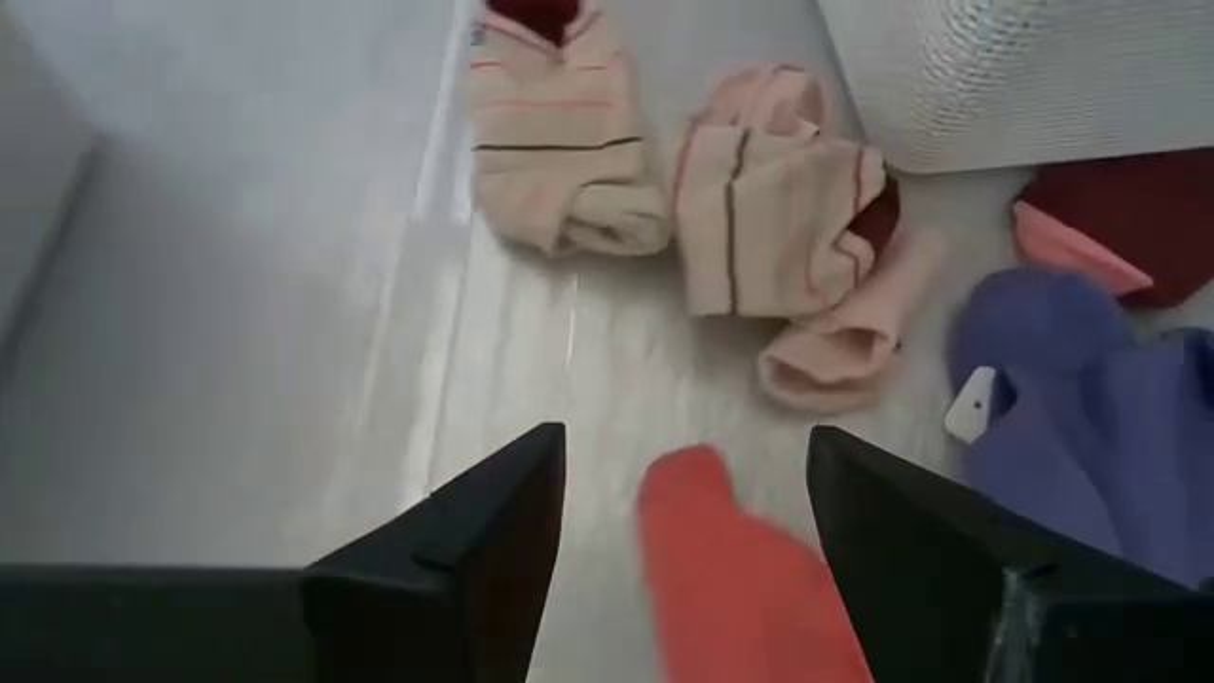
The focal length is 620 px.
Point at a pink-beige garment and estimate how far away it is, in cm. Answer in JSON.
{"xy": [566, 192], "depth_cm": 23.9}
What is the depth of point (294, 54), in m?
0.291
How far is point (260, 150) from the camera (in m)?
0.269
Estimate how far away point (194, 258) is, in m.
0.246
